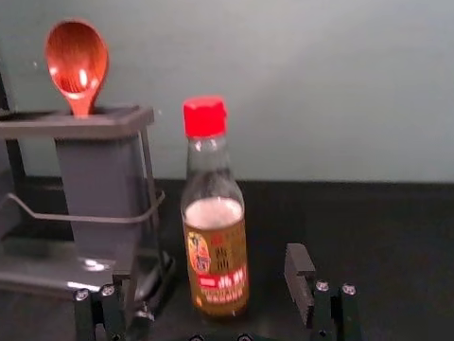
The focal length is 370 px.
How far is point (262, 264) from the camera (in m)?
0.36
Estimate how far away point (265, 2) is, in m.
0.78
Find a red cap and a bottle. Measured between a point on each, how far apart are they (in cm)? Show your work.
Red cap: at (206, 110), depth ≈ 25.2 cm
Bottle: at (212, 206), depth ≈ 26.7 cm
Gap across the image ≈ 6.9 cm
Depth gap = 26.7 - 25.2 = 1.5 cm
Straight-line distance = √(gap across the image² + depth gap²) = √(6.9² + 1.5²) = 7.1 cm
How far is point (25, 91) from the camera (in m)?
0.98
